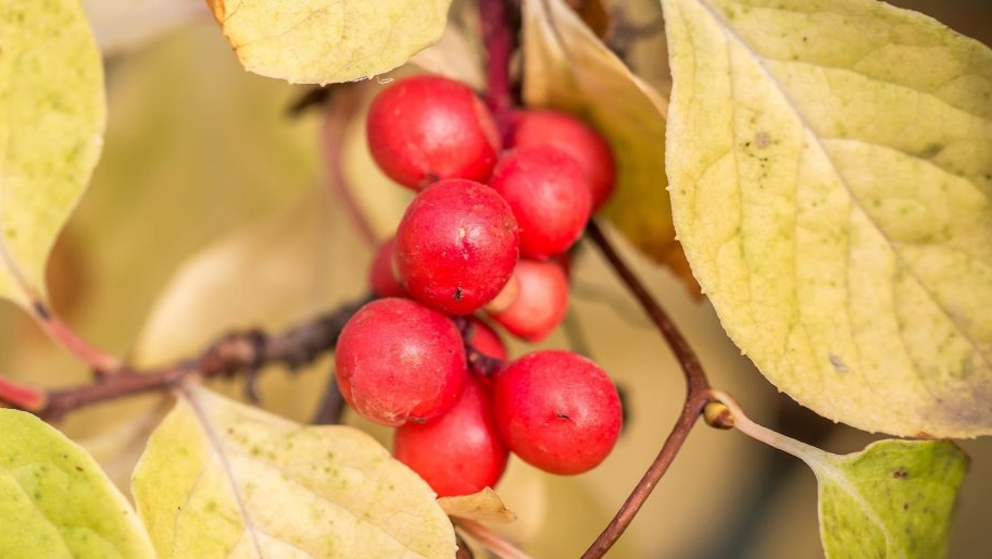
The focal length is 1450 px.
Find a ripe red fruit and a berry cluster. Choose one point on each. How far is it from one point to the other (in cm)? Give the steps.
Ripe red fruit: pixel (456, 246), depth ≈ 7.8 cm
Berry cluster: pixel (473, 271), depth ≈ 7.9 cm
Difference across the image ≈ 0.2 cm
Depth difference = 7.9 − 7.8 = 0.1 cm
Total distance = √(difference across the image² + depth difference²) = √(0.2² + 0.1²) = 0.2 cm
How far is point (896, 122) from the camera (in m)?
0.082
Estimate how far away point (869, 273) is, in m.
0.083
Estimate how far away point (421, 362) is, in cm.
7.9
